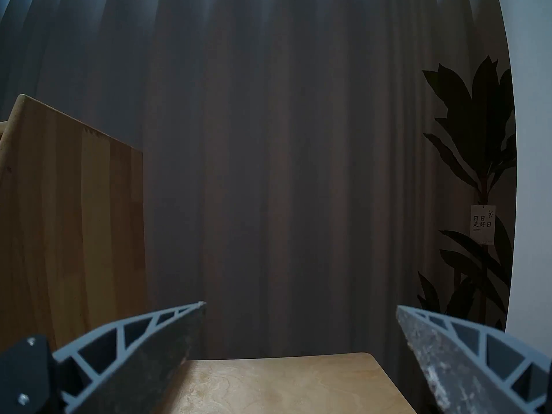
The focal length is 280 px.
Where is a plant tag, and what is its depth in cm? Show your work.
Location: (481, 213)
Endpoints: (482, 244), (483, 205)
Apparent span = sqrt((483 - 482)**2 + (244 - 205)**2) = 39 px
Physical span ~ 12.5 cm
Depth = focal length * physical span / apparent span = 280 * 12.5 / 39 = 89.7 cm
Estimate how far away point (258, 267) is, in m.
1.04
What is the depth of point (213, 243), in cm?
101.2
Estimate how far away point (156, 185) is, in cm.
98.5
